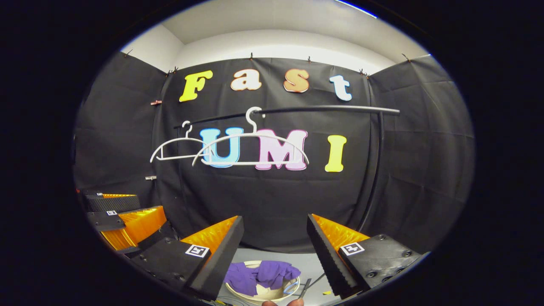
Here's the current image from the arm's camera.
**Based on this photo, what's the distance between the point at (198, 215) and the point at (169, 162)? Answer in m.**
0.547

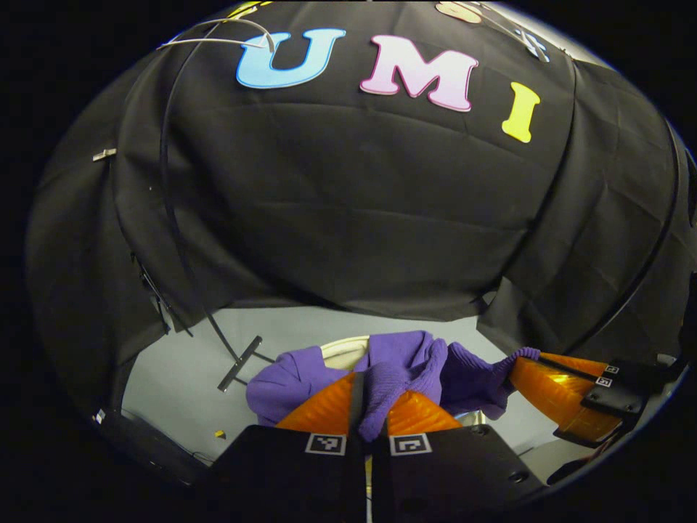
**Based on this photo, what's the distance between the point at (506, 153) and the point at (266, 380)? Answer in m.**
0.938

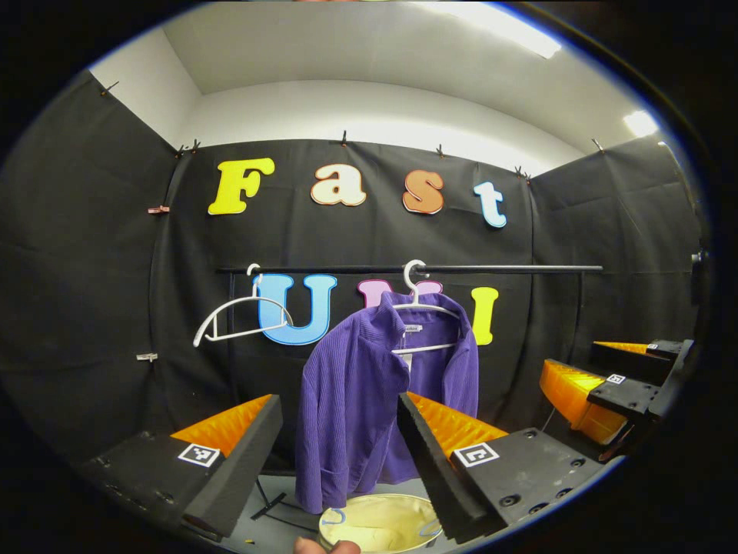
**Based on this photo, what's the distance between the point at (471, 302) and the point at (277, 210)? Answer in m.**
0.939

